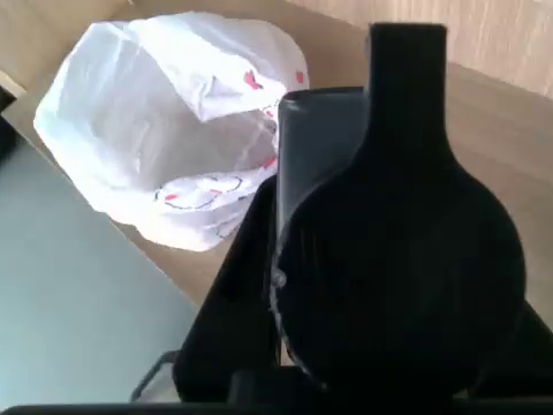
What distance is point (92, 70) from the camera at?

505 mm

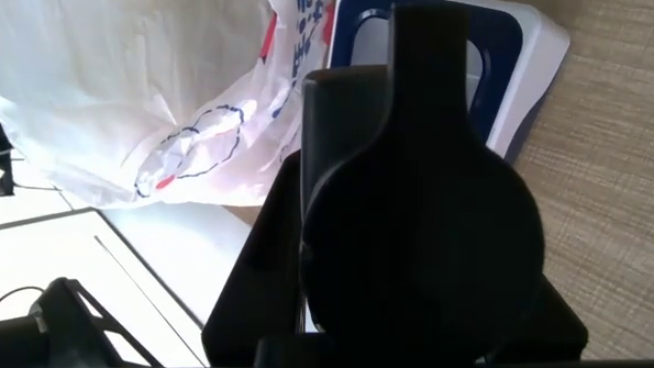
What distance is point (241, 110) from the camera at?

210 mm

